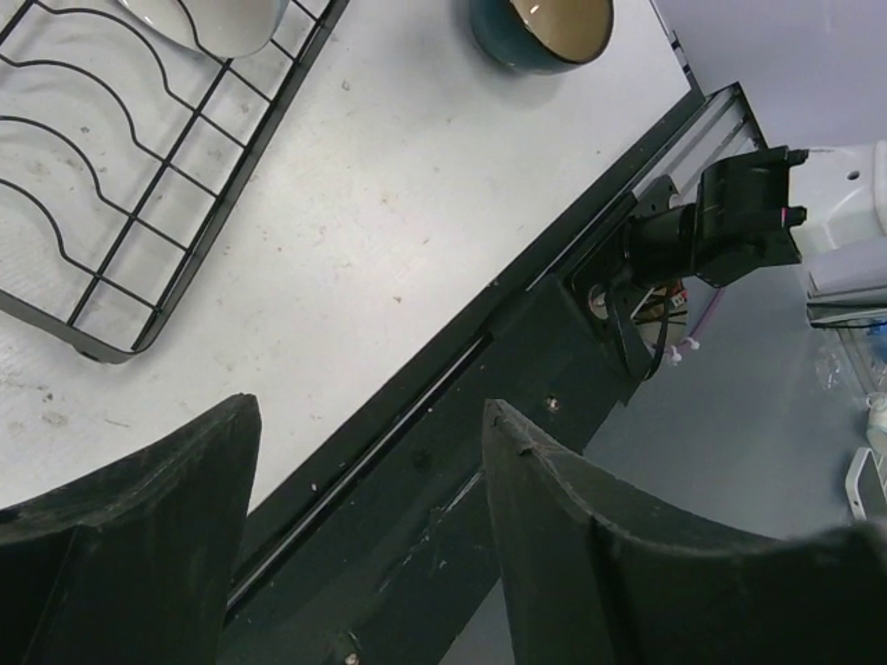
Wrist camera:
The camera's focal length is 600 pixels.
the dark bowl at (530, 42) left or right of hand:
right
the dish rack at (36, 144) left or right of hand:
left
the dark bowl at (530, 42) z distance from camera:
424 mm
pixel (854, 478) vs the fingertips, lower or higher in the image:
lower
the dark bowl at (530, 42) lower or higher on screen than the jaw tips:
higher
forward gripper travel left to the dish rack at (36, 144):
188 mm
